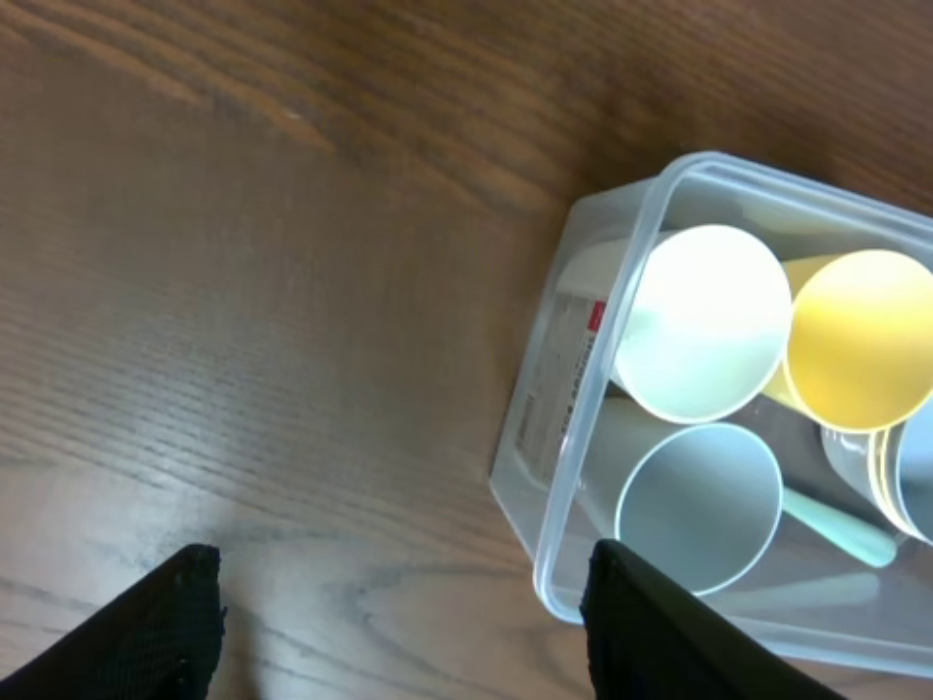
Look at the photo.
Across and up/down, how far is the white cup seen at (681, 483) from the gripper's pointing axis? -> 0.136 m to the right, then 0.111 m down
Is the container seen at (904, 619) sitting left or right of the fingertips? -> right
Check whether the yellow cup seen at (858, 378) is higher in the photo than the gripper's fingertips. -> yes
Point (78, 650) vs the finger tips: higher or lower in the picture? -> lower
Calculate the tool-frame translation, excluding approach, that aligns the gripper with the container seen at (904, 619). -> 0.285 m to the right, then 0.212 m down
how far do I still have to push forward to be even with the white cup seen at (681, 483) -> around 0.165 m
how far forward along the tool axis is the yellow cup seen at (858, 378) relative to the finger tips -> around 0.168 m
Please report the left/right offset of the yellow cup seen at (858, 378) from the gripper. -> 0.203 m to the right
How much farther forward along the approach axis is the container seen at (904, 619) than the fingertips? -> around 0.175 m
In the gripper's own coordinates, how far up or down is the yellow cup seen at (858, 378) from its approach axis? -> 0.057 m down
